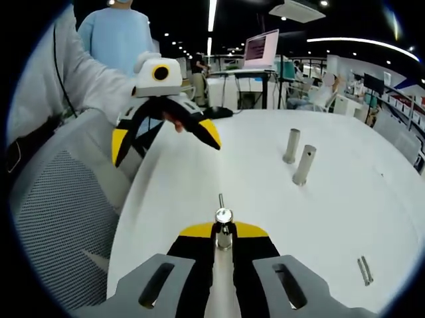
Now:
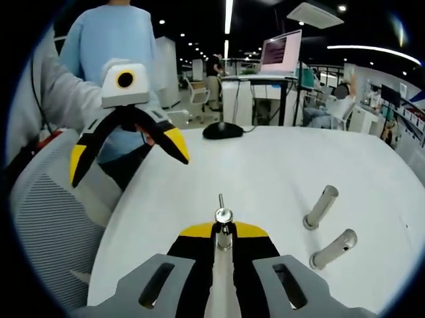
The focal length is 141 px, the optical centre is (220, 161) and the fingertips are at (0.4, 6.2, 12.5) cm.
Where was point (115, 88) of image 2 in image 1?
[151, 80]
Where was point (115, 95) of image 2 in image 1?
[150, 86]
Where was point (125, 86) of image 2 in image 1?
[160, 79]
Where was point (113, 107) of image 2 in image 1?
[147, 97]
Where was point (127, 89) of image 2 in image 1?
[163, 81]
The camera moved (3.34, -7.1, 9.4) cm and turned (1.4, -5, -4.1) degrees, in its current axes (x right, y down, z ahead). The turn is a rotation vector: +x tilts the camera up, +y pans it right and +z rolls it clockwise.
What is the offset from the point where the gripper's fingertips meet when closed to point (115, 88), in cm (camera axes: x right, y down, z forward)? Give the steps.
Match in image 1: (151, 80)
Lens distortion: too large to triangulate
Estimated depth ~ 13.3 cm
Right of the camera ~ -14.3 cm
Down from the camera ~ -10.0 cm
From the fingertips = (right, down, depth) - fingertips = (-14.3, -10.0, 13.3) - (0.4, 6.2, 12.5) = (-14.7, -16.2, 0.8) cm
Is that point where the fingertips would close? no
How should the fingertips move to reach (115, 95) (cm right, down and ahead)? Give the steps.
Match in image 1: (150, 86)
Lens distortion: too large to triangulate
Estimated depth ~ 14.0 cm
Right of the camera ~ -14.6 cm
Down from the camera ~ -9.2 cm
From the fingertips = (right, down, depth) - fingertips = (-14.6, -9.2, 14.0) - (0.4, 6.2, 12.5) = (-15.0, -15.4, 1.5) cm
Is that point where the fingertips would close? no
